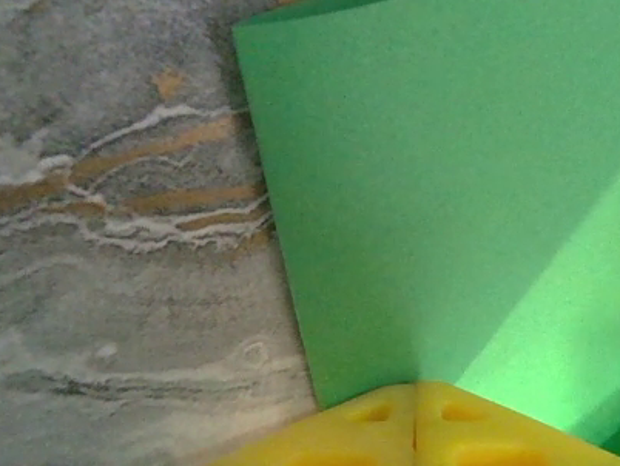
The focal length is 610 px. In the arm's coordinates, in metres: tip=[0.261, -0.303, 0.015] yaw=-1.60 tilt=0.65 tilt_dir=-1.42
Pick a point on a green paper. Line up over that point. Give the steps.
Green paper: pixel (491, 130)
Spot straight below the gripper: (405, 413)
Offset right in the image ≈ 0.012 m
Offset up in the image ≈ 0.044 m
Image right, in the arm's axes = (cos(yaw), sin(yaw)) = (cos(-1.60), sin(-1.60)) = (-0.029, -1.000)
Image up, in the arm's axes = (-sin(yaw), cos(yaw)) = (1.000, -0.029)
Move = offset right · image right + offset up · image up = 0.012 · (-0.029, -1.000) + 0.044 · (1.000, -0.029) = (0.044, -0.013) m
Goal = tip + move = (0.261, -0.303) + (0.044, -0.013) = (0.305, -0.316) m
Length of the move = √(0.044² + (-0.013)²) = 0.046 m
Lined up already (within 0.02 m)? 0.046 ≥ 0.02, so no
